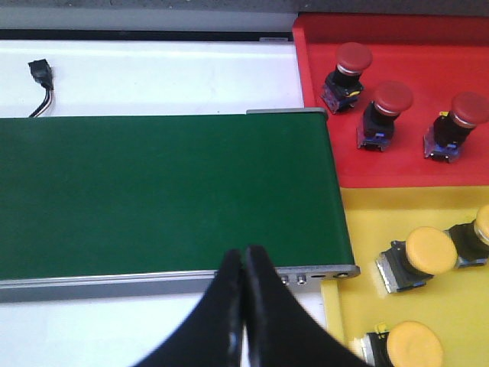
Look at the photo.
(1) Suppose the lens faces south horizontally: is the yellow button at (413, 345) more to the west or east of the image centre?
Solution: West.
(2) If the gripper was sweeping rightward in the camera view to line up with the yellow button at (413, 345) and stopped now, which describes its error, overshot or stopped short?
Solution: Stopped short.
(3) If you faced the camera, which of your ears, left or right, would be farther from the red button at (354, 56)?
Solution: Right.
(4) Which side border of the image, right or left, has less space between it and the yellow tray at (451, 305)?
Solution: Right.
